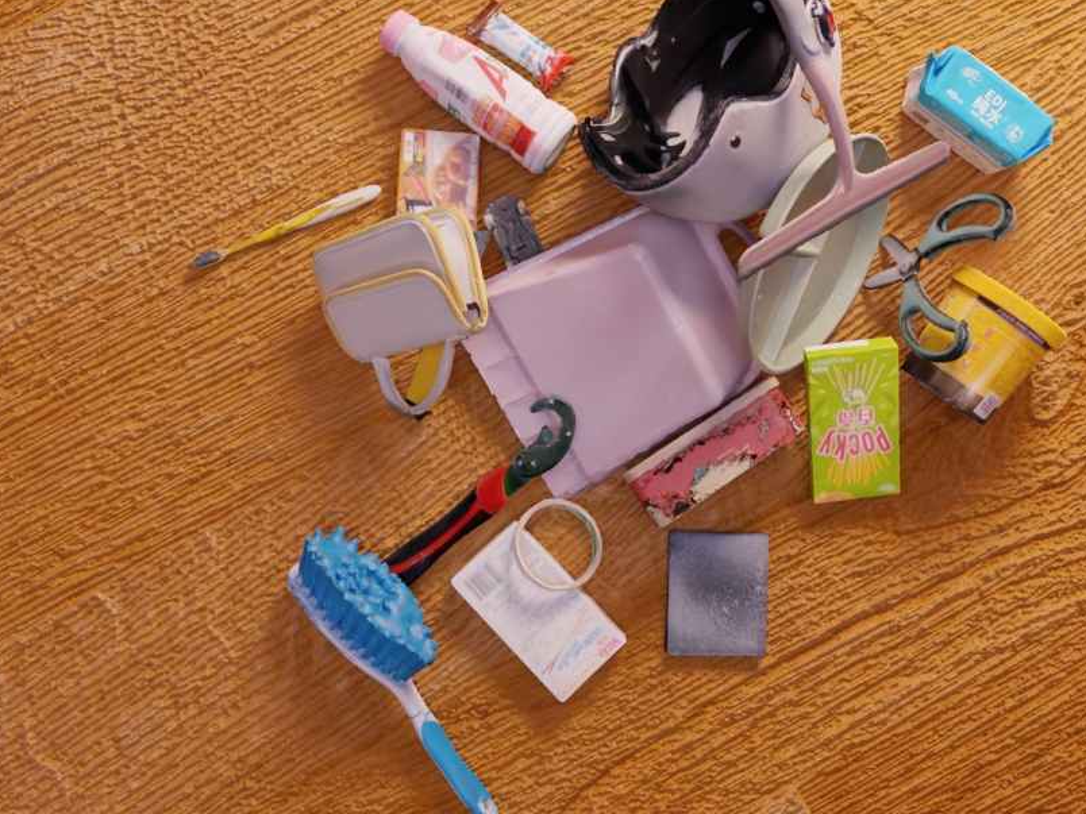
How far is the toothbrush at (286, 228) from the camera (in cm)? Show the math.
Opposite edges: (192, 264), (381, 188)
Physical span across the line of sight ≈ 19.3 cm
Span in the image = √((381 − 192)² + (264 − 188)²) = 204 px
Focal length ≈ 1240 px
Depth = focal length × physical span ÷ span in the image = 1240 × 19.3 ÷ 204 = 117.3 cm
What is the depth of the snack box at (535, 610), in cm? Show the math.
Opposite edges: (481, 550), (595, 673)
Physical span across the line of sight ≈ 15.9 cm
Span in the image = √((595 − 481)² + (673 − 550)²) = 168 px
Depth = focal length × physical span ÷ span in the image = 1240 × 15.9 ÷ 168 = 117.4 cm
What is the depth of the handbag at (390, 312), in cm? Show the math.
Opposite edges: (352, 233), (427, 412)
Physical span across the line of sight ≈ 17.5 cm
Span in the image = √((427 − 352)² + (412 − 233)²) = 194 px
Depth = focal length × physical span ÷ span in the image = 1240 × 17.5 ÷ 194 = 111.9 cm
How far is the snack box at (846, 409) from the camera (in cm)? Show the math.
Opposite edges: (850, 341), (859, 499)
Physical span across the line of sight ≈ 14.9 cm
Span in the image = √((859 − 850)² + (499 − 341)²) = 158 px
Depth = focal length × physical span ÷ span in the image = 1240 × 14.9 ÷ 158 = 116.9 cm
